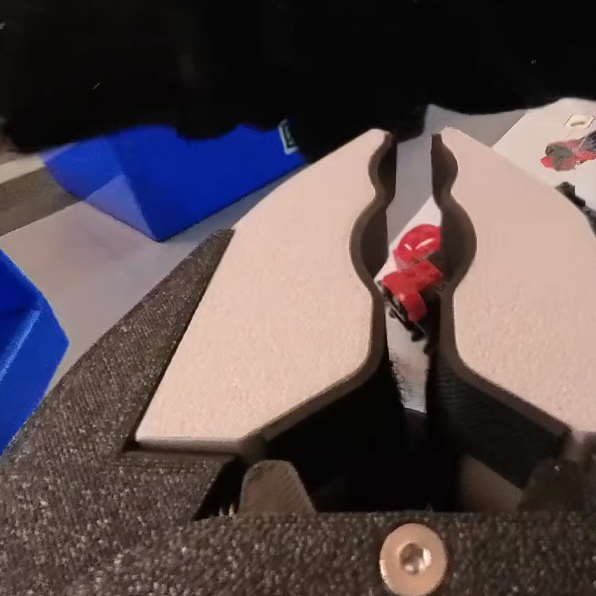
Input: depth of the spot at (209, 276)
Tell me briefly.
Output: The spot at (209, 276) sits about 92 mm away.
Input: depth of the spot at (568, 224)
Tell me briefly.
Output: The spot at (568, 224) sits about 87 mm away.
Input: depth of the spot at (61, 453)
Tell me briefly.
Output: The spot at (61, 453) sits about 75 mm away.
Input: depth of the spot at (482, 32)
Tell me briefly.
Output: The spot at (482, 32) sits about 168 mm away.
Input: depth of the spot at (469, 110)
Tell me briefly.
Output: The spot at (469, 110) sits about 201 mm away.
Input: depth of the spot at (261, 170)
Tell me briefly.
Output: The spot at (261, 170) sits about 430 mm away.
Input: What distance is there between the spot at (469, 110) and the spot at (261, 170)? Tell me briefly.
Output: About 249 mm, straight-line.
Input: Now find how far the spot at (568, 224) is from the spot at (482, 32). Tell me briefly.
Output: They're about 114 mm apart.
